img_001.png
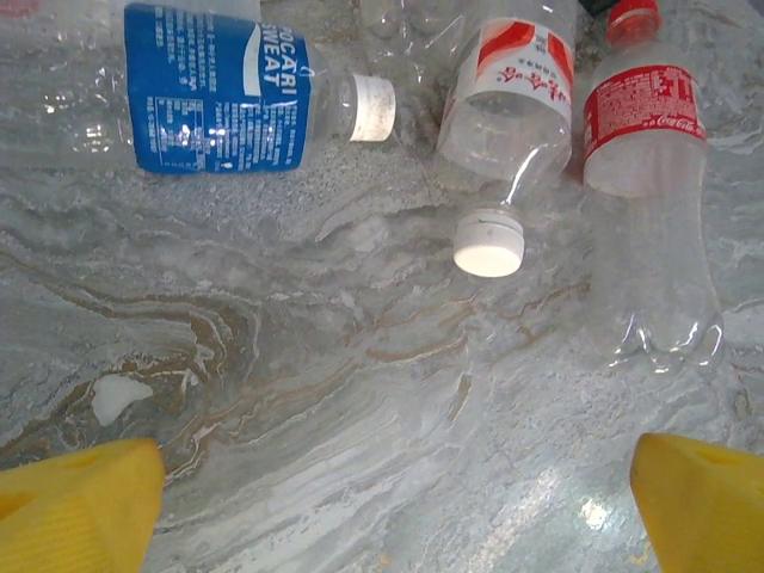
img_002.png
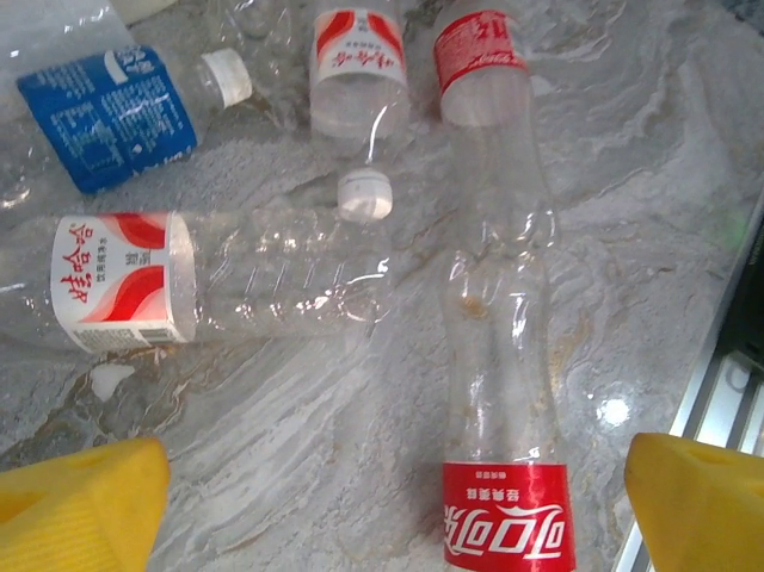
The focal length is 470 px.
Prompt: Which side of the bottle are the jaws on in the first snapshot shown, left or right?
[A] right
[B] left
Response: [B] left

